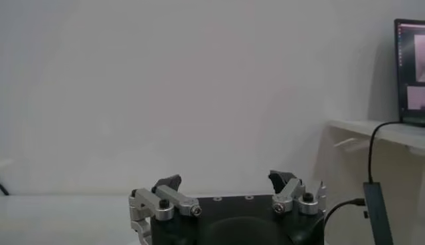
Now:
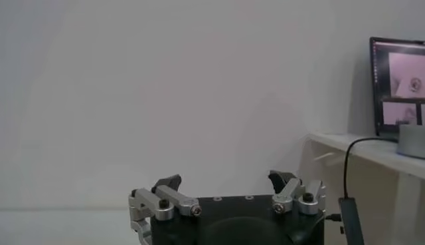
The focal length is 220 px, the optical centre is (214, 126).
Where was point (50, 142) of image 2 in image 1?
[73, 130]
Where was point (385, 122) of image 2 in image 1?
[409, 107]
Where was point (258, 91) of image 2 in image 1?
[277, 78]
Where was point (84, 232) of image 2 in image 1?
[110, 215]
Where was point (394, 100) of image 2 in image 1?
[419, 84]
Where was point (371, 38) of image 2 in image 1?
[396, 21]
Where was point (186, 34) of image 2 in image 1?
[204, 20]
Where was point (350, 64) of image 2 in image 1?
[372, 48]
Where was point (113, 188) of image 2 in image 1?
[134, 174]
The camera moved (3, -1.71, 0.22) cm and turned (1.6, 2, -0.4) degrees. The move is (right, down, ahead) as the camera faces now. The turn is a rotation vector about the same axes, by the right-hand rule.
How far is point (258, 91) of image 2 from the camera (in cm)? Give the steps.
In image 1: (277, 78)
Lens distortion: small
Corrected for the turn = (277, 78) rotated by (-1.6, -2, 0.4) degrees = (269, 85)
Parallax in x = 269 − 258 = 11 px
Pixels from centre = 269 − 214 = 55 px
Depth = (focal length × move right − pixels from centre × move ahead) / parallax = (220 × 3 − 55 × 0.22) / 11 = (660 − 12.1) / 11 = 647.9 / 11 = 58.9 cm
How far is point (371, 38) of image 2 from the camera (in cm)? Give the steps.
In image 1: (396, 21)
Lens distortion: small
Corrected for the turn = (396, 21) rotated by (-1.6, -2, 0.4) degrees = (382, 32)
Parallax in x = 382 − 371 = 11 px
Pixels from centre = 382 − 214 = 168 px
Depth = (focal length × move right − pixels from centre × move ahead) / parallax = (220 × 3 − 168 × 0.22) / 11 = (660 − 36.96) / 11 = 623.04 / 11 = 56.6 cm
